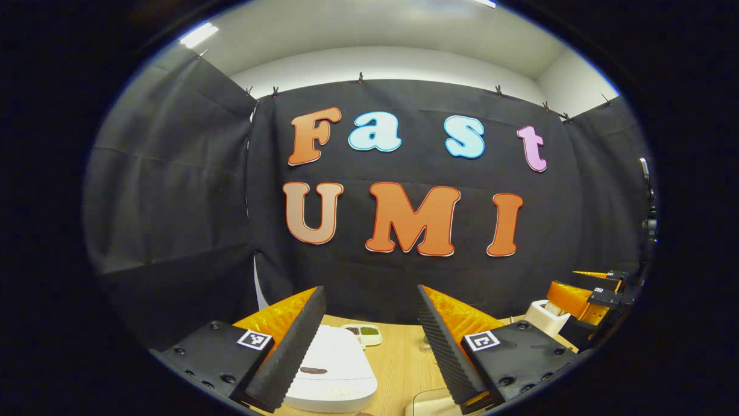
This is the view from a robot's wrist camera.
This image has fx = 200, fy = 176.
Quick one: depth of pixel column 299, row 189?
92 centimetres, roughly.
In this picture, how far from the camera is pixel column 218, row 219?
Somewhere near 71 centimetres.
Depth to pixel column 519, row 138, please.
Estimated at 60 centimetres.
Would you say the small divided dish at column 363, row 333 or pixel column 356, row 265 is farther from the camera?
Pixel column 356, row 265 is more distant.
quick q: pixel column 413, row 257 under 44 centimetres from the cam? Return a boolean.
False
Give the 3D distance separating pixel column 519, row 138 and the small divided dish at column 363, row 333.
Around 115 centimetres, point to point.
